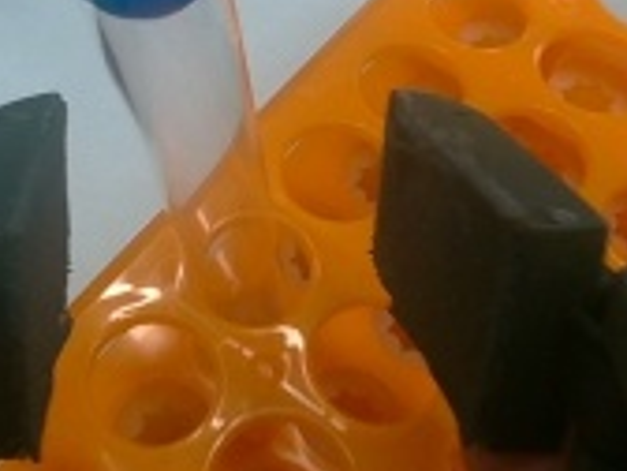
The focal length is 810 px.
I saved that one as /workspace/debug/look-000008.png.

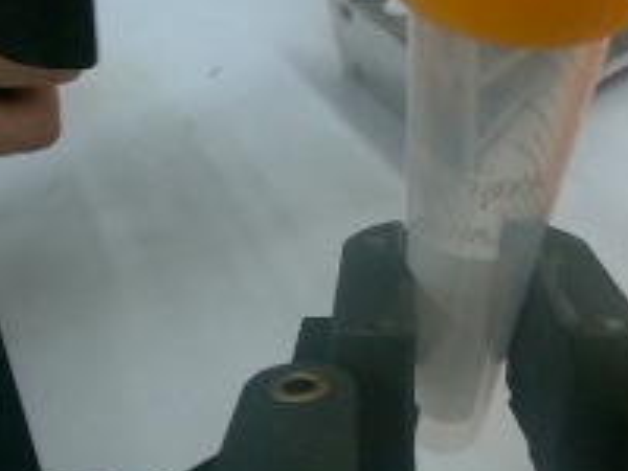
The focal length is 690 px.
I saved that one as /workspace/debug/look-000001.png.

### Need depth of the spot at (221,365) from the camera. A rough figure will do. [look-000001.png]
0.24 meters

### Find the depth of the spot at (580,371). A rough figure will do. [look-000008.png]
0.08 meters

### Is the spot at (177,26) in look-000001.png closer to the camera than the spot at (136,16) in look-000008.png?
nope

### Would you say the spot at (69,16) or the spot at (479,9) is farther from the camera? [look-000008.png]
the spot at (69,16)

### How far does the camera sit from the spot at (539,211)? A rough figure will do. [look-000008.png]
0.08 meters

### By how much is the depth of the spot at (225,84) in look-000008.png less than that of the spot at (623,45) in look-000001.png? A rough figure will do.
0.19 meters

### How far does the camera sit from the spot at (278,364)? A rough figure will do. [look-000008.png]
0.12 meters

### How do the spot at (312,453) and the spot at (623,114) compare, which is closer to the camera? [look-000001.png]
the spot at (312,453)

